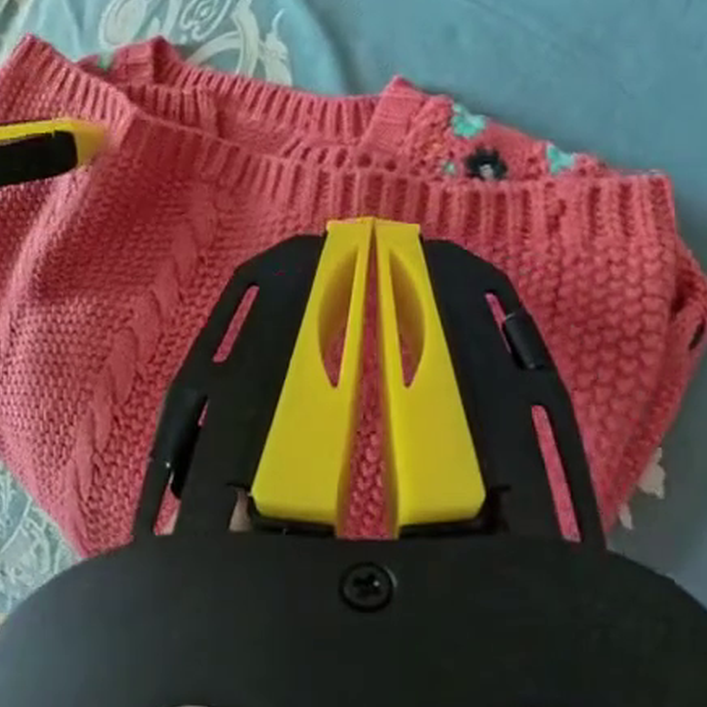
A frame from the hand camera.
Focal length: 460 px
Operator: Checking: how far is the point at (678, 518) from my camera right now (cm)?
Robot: Depth: 22.1 cm.
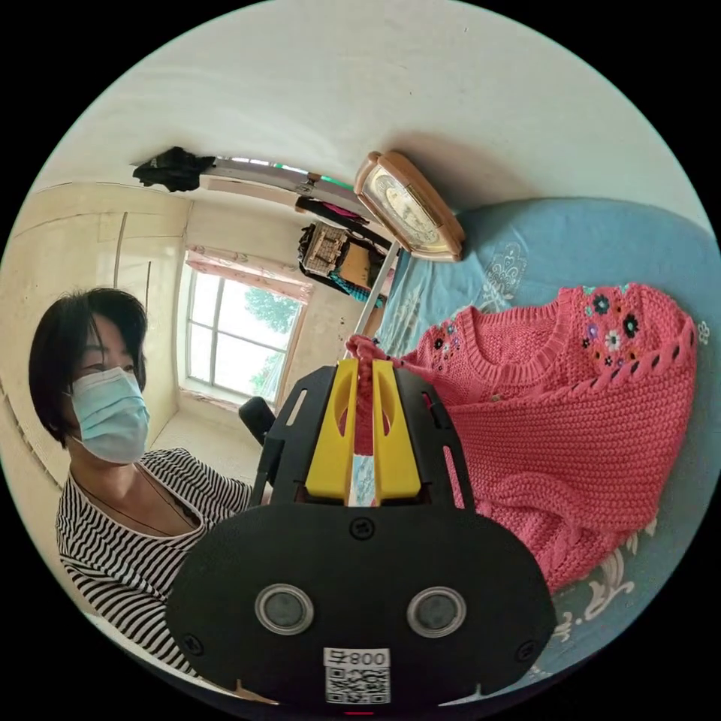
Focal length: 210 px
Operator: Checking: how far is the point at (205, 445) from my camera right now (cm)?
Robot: Depth: 331.3 cm.
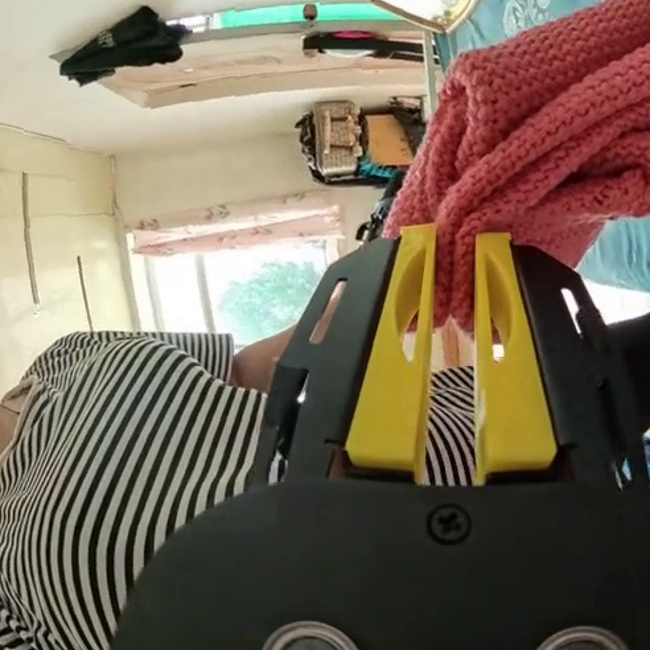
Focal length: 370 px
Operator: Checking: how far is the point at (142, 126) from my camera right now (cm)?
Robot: Depth: 290.8 cm.
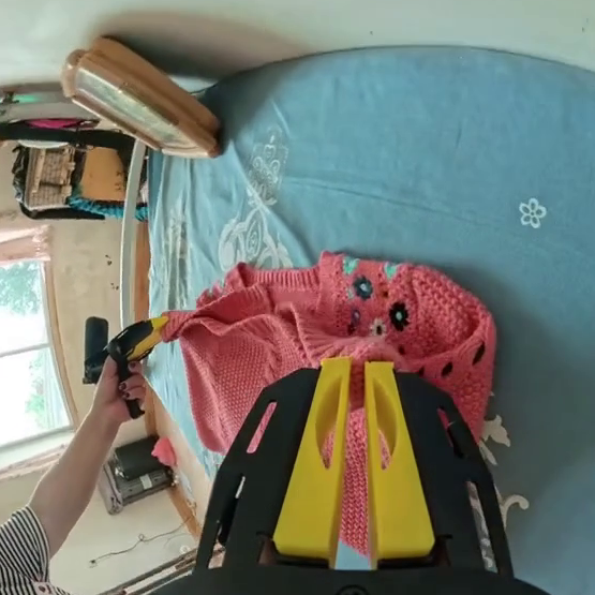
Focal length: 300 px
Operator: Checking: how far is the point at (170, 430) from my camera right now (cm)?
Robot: Depth: 316.8 cm.
